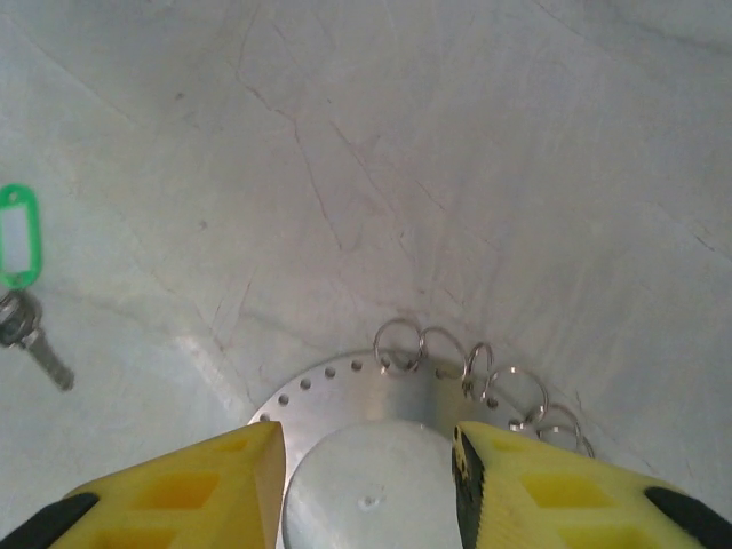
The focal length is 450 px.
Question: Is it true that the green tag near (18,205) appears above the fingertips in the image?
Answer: Yes.

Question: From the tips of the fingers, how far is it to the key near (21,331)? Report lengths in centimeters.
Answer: 19.2 centimetres.

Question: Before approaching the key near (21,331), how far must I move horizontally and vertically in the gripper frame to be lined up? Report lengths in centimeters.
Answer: Left: 15.7 centimetres, then down: 4.0 centimetres.

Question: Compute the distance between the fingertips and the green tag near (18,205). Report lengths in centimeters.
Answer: 20.9 centimetres.

